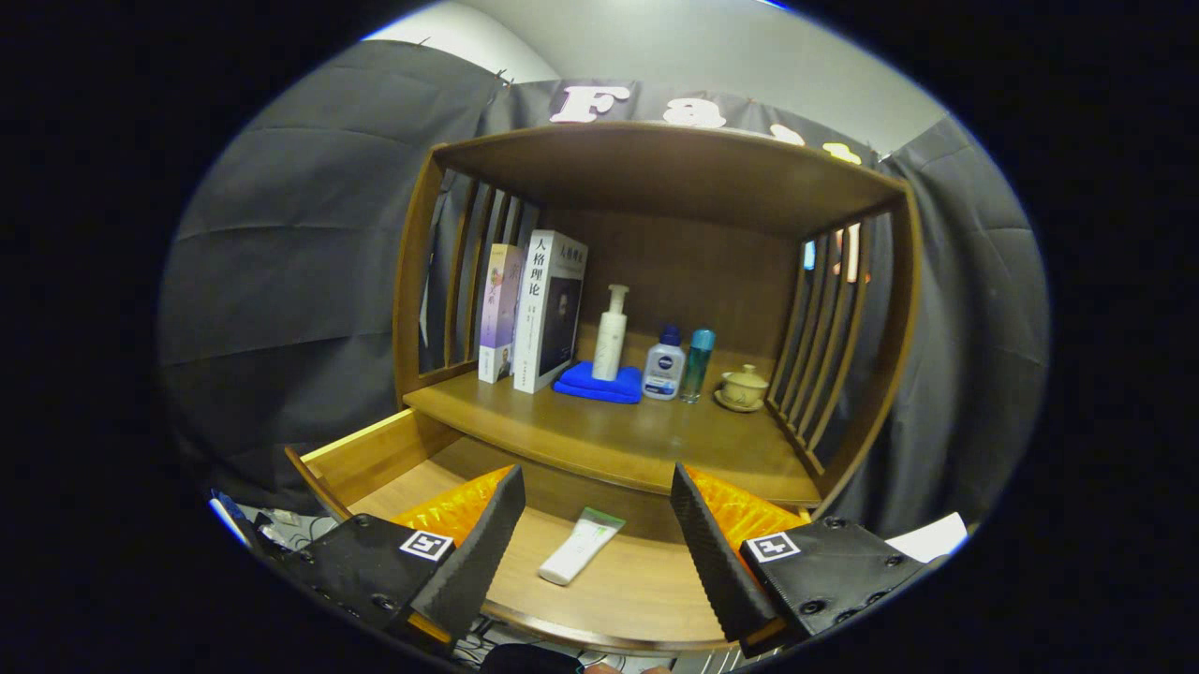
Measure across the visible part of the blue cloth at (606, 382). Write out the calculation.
Physical span ~ 12.2 cm
Opposite edges: (560, 377), (640, 386)
Span in pixels = sqrt((640 - 560)**2 + (386 - 377)**2) = 81 px
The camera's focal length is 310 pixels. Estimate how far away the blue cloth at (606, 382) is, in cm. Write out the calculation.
Depth = focal length * physical span / span in pixels = 310 * 12.2 / 81 = 46.7 cm
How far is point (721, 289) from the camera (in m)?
0.527
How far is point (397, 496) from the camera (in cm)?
28.0
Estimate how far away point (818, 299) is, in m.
0.387
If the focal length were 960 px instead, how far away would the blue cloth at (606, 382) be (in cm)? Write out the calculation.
Depth = focal length * physical span / span in pixels = 960 * 12.2 / 81 = 144.6 cm
